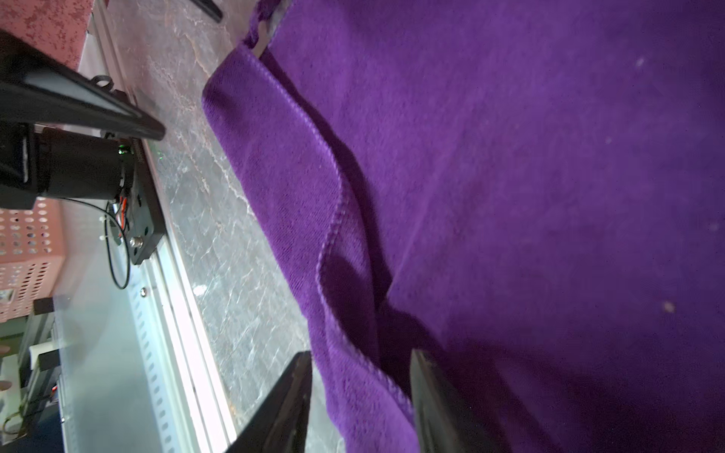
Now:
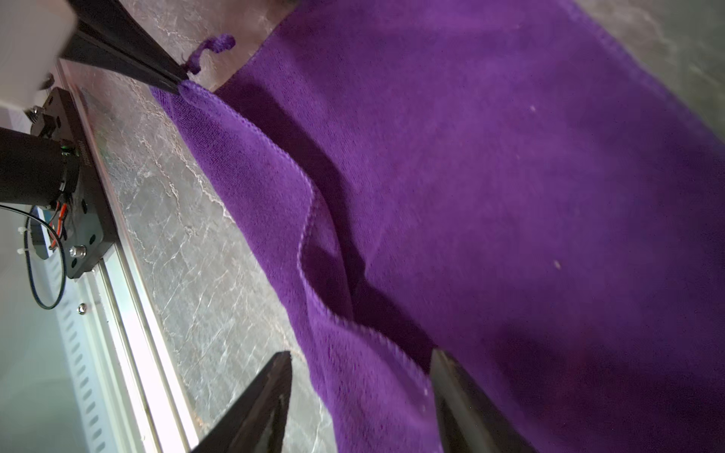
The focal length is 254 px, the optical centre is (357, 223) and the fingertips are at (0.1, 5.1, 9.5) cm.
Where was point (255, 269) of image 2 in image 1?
[276, 270]
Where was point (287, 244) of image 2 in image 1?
[311, 252]
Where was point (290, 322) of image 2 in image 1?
[309, 336]
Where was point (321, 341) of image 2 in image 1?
[338, 370]
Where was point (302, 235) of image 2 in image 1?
[323, 244]
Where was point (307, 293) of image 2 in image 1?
[324, 311]
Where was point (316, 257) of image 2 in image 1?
[339, 271]
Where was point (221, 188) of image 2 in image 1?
[252, 188]
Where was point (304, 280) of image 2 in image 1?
[322, 296]
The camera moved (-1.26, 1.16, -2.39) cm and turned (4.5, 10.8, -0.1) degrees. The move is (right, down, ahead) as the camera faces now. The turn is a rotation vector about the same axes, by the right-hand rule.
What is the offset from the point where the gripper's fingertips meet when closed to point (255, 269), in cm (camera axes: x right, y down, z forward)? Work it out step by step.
Match in image 1: (276, 270)
Lens distortion: small
Corrected for the turn = (276, 270) rotated by (-4.5, -10.8, 0.1) degrees = (217, 296)
Shift in x = 217 - 255 = -38 px
Pixels from centre = 217 - 357 = -140 px
Depth = (focal length * move right - pixels from centre * move ahead) / shift = (254 * (-1.26) - (-140) * (-2.39)) / (-38) = (-320.04 - 334.6) / (-38) = -654.64 / (-38) = 17.2 cm
Right of the camera: about -7.0 cm
Down from the camera: about 2.9 cm
From the fingertips = (right, down, depth) - fingertips = (-7.0, 2.9, 17.2) - (0.1, 5.1, 9.5) = (-7.1, -2.2, 7.7) cm
Between the fingers? no
